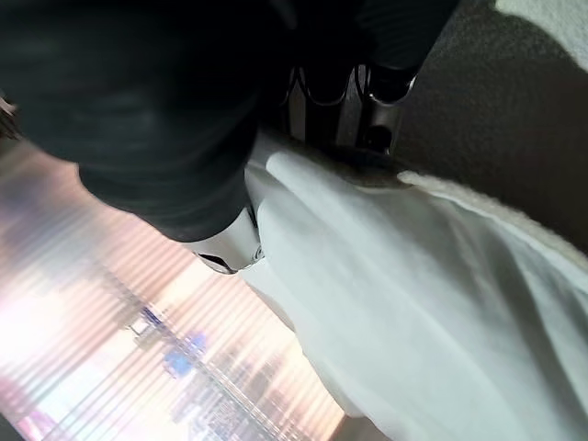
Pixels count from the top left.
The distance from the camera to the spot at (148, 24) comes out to nine centimetres.
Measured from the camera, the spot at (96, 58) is nine centimetres away.
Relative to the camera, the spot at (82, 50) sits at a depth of nine centimetres.
